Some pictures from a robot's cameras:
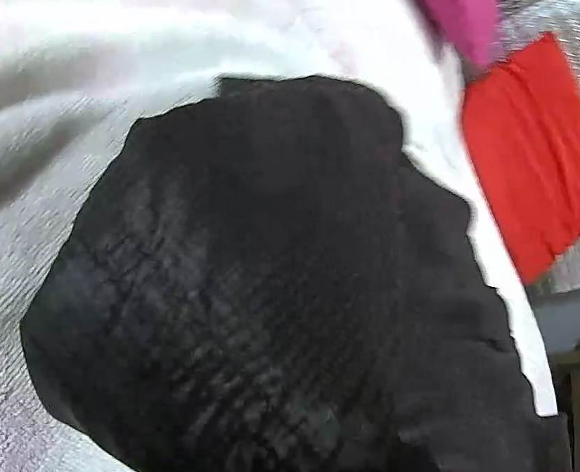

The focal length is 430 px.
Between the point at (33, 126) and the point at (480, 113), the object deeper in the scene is the point at (480, 113).
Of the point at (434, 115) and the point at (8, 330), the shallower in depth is the point at (8, 330).
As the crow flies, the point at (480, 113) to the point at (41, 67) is six hundred sixty-five millimetres.
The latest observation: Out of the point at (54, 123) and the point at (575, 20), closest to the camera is the point at (54, 123).
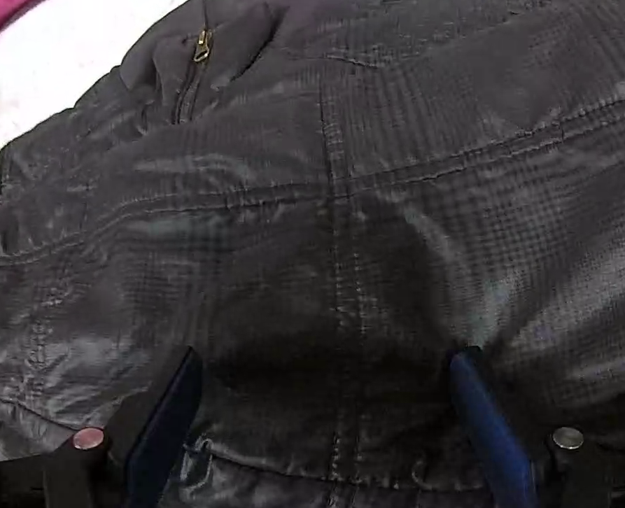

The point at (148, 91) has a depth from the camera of two hundred fifty-four millimetres.
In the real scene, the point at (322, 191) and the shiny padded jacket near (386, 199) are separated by twenty-two millimetres, point to point.
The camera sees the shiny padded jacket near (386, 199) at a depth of one hundred thirty-eight millimetres.
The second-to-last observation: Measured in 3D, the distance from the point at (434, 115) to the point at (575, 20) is five hundred fifty-seven millimetres.
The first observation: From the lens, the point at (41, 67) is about one hundred thirty-five millimetres away.
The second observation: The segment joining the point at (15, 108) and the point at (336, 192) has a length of five hundred forty-nine millimetres.
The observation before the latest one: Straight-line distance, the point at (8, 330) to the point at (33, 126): seventy-one millimetres.
